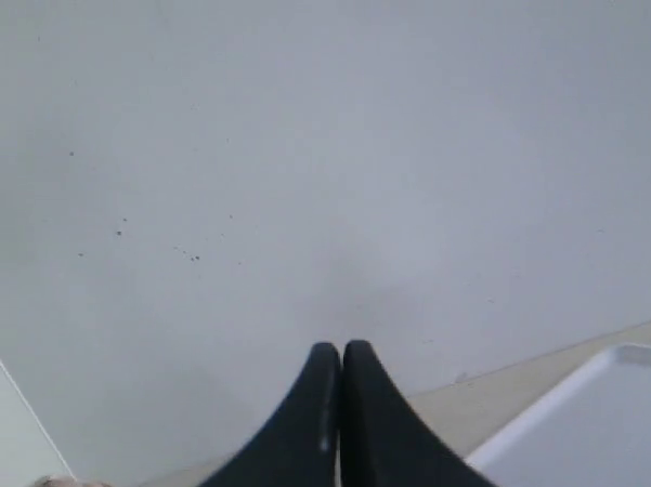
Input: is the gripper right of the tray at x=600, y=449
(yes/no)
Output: no
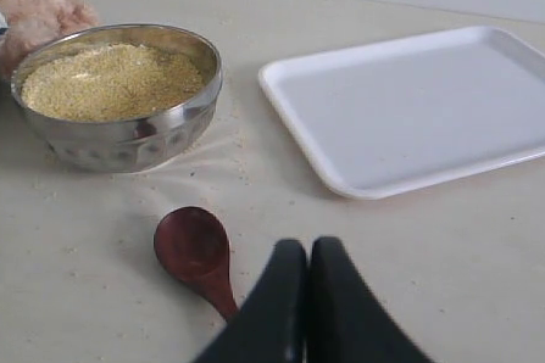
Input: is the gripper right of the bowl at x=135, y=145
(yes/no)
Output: yes
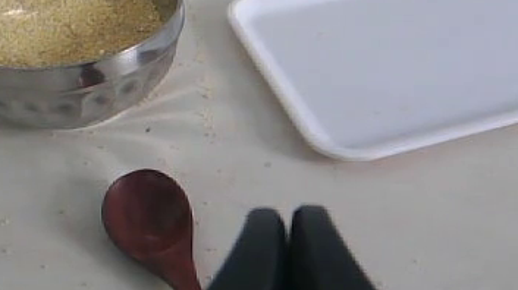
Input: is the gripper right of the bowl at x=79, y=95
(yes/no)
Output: yes
